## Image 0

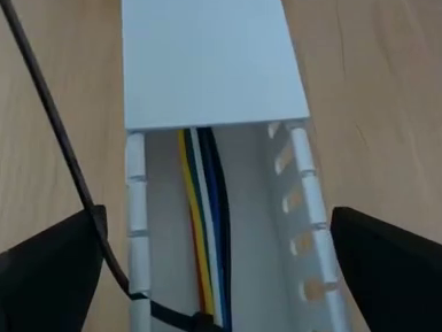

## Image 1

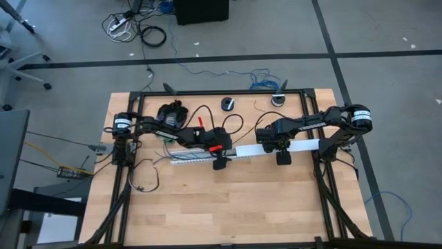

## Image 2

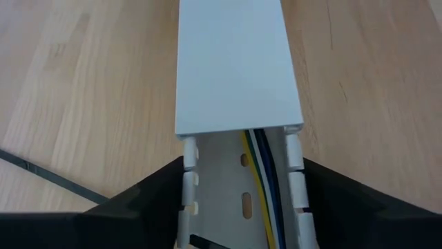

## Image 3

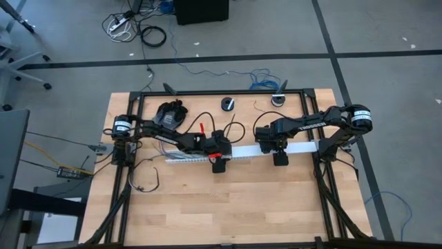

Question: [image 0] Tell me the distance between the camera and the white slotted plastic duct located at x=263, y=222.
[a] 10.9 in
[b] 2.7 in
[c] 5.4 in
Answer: c

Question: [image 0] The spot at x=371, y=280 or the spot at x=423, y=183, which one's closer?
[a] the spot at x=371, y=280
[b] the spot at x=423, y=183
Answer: a

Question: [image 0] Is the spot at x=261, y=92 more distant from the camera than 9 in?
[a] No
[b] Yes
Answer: a

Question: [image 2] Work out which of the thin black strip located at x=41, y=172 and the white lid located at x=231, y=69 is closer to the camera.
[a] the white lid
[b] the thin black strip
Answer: a

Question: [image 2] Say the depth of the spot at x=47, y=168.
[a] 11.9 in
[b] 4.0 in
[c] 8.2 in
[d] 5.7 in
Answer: d

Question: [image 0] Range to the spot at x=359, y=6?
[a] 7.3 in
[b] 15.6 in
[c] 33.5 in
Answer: a

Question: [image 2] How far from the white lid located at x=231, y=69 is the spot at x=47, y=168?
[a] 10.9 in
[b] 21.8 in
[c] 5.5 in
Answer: c

